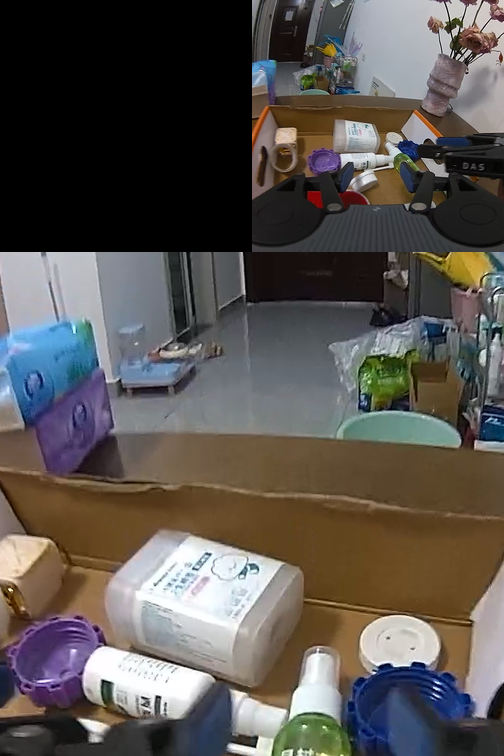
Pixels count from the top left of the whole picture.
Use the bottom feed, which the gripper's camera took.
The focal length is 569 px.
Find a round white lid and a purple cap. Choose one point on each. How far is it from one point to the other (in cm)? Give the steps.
Round white lid: pixel (398, 640), depth ≈ 27.9 cm
Purple cap: pixel (53, 655), depth ≈ 27.0 cm
Gap across the image ≈ 17.7 cm
Depth gap = 27.9 - 27.0 = 0.9 cm
Total distance = sqrt(gap across the image^2 + depth gap^2) = sqrt(17.7^2 + 0.9^2) = 17.7 cm
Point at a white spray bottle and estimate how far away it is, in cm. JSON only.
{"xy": [147, 686], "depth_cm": 23.6}
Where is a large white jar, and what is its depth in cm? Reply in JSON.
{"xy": [205, 606], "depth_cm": 25.4}
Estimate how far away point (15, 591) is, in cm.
29.4
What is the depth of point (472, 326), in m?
2.142
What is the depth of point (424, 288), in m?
2.601
